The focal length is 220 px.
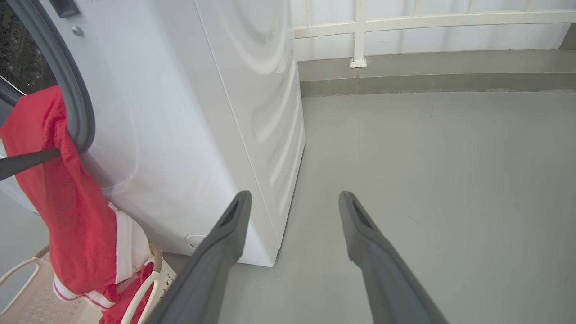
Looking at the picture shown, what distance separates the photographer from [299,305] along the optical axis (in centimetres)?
35.6

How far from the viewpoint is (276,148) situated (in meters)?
0.39

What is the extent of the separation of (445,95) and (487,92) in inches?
5.55

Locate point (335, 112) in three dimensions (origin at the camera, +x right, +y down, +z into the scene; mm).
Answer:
(174, -176, 786)

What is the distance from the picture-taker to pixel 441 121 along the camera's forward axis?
0.66 metres

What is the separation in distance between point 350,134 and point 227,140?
521 millimetres

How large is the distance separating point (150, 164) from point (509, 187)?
0.67 metres

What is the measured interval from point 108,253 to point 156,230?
0.08 metres

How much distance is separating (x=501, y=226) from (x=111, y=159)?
25.77 inches

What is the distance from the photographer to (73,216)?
0.883ft

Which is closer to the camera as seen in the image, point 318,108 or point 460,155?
point 460,155

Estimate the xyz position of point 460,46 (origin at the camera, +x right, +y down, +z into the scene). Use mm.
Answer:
(701, -467, 852)

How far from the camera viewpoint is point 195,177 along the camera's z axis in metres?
0.24

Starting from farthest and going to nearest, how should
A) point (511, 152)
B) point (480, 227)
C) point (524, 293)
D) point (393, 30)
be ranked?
point (393, 30), point (511, 152), point (480, 227), point (524, 293)

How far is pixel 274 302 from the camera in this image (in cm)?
36.5

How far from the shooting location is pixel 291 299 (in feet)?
1.20

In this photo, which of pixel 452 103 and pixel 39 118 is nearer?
pixel 39 118

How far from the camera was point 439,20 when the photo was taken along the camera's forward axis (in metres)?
0.74

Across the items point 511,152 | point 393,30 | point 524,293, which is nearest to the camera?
point 524,293

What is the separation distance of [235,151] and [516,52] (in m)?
1.17

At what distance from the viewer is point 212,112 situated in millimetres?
202

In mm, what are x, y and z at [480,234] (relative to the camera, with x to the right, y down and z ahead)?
(358, 134, 391)

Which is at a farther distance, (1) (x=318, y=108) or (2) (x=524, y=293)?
(1) (x=318, y=108)
